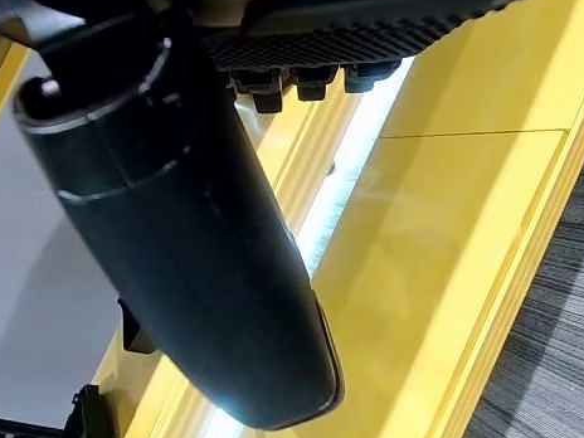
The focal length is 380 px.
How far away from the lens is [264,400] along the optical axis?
91mm

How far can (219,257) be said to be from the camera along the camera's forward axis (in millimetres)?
72

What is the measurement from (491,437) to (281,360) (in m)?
0.79

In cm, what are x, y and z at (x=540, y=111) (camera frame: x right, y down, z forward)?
(40.5, -17.8, 63.5)

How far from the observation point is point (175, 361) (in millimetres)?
86

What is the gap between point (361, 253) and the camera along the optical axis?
0.84m

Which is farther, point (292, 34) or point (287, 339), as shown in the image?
point (287, 339)

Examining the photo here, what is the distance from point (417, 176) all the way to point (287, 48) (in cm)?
77.4

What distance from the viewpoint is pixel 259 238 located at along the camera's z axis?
7.5 centimetres

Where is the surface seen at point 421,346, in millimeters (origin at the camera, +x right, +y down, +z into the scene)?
(208, 205, 640)

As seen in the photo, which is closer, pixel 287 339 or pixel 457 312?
pixel 287 339

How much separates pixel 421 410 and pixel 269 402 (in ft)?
1.96

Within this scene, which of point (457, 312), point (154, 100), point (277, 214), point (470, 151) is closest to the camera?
point (154, 100)

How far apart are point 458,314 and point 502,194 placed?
0.672 feet

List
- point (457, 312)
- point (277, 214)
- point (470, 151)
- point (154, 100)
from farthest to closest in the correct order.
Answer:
point (470, 151) > point (457, 312) > point (277, 214) > point (154, 100)

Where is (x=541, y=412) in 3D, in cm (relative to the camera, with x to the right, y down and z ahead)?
(40.9, 31.6, 66.2)

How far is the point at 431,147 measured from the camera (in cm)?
80.3

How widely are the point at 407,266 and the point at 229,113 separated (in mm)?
707

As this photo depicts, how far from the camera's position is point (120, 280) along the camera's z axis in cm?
7.2

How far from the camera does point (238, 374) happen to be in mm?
88

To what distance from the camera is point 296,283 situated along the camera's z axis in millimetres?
84

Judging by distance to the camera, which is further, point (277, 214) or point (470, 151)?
point (470, 151)

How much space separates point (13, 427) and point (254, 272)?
96.6 cm
